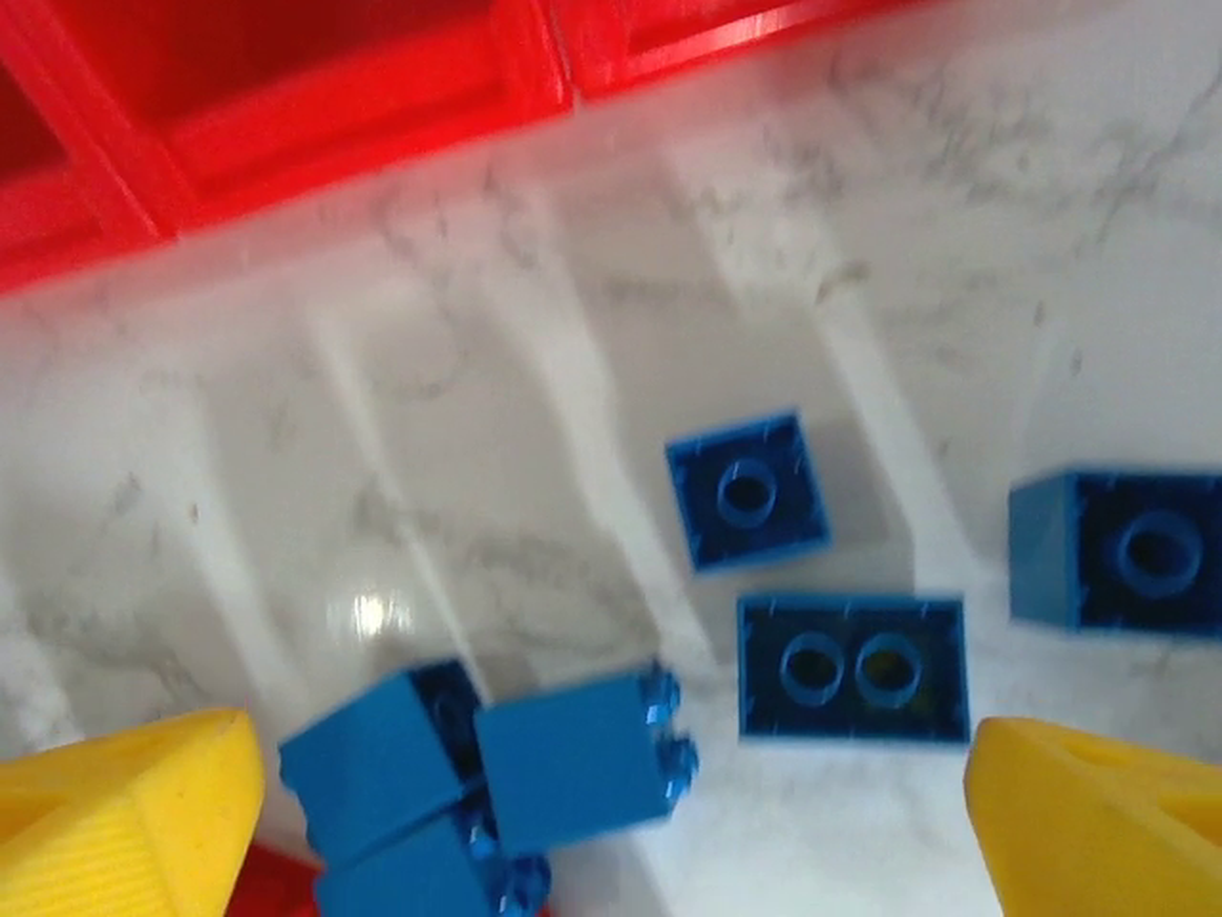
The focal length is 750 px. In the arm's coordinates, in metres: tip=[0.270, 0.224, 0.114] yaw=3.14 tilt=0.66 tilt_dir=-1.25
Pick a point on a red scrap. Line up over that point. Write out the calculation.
Red scrap: at (281, 885)
Going straight down, the gripper lands at: (712, 682)
Error right in the picture ≈ -0.112 m
Error up in the picture ≈ -0.054 m
Picture right, in the arm's axes = (cos(yaw), sin(yaw)) = (cos(3.14), sin(3.14)) = (-1.000, 0.002)
Picture up, in the arm's axes = (-sin(yaw), cos(yaw)) = (-0.002, -1.000)
Move = error right * picture right + error up * picture up = -0.112 * (-1.000, 0.002) + (-0.054) * (-0.002, -1.000) = (0.112, 0.054) m
Target = tip + move = (0.270, 0.224) + (0.112, 0.054) = (0.382, 0.278) m
Distance to move = sqrt(0.112^2 + 0.054^2) = 0.124 m
Lined up before the move (within 0.02 m)? 0.124 >= 0.02, so no
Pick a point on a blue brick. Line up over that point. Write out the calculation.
Blue brick: at (1127, 554)
Going straight down, the gripper lands at: (712, 682)
Error right in the picture ≈ 0.082 m
Error up in the picture ≈ 0.027 m
Picture right, in the arm's axes = (cos(yaw), sin(yaw)) = (cos(3.14), sin(3.14)) = (-1.000, 0.002)
Picture up, in the arm's axes = (-sin(yaw), cos(yaw)) = (-0.002, -1.000)
Move = error right * picture right + error up * picture up = 0.082 * (-1.000, 0.002) + 0.027 * (-0.002, -1.000) = (-0.082, -0.027) m
Target = tip + move = (0.270, 0.224) + (-0.082, -0.027) = (0.188, 0.197) m
Distance to move = sqrt((-0.082)^2 + (-0.027)^2) = 0.086 m
Lined up before the move (within 0.02 m)? 0.086 >= 0.02, so no
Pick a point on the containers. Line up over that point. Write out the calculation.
Containers: at (344, 115)
Going straight down, the gripper lands at: (712, 682)
Error right in the picture ≈ -0.086 m
Error up in the picture ≈ 0.142 m
Picture right, in the arm's axes = (cos(yaw), sin(yaw)) = (cos(3.14), sin(3.14)) = (-1.000, 0.002)
Picture up, in the arm's axes = (-sin(yaw), cos(yaw)) = (-0.002, -1.000)
Move = error right * picture right + error up * picture up = -0.086 * (-1.000, 0.002) + 0.142 * (-0.002, -1.000) = (0.086, -0.142) m
Target = tip + move = (0.270, 0.224) + (0.086, -0.142) = (0.356, 0.082) m
Distance to move = sqrt(0.086^2 + (-0.142)^2) = 0.166 m
Lined up before the move (within 0.02 m)? 0.166 >= 0.02, so no
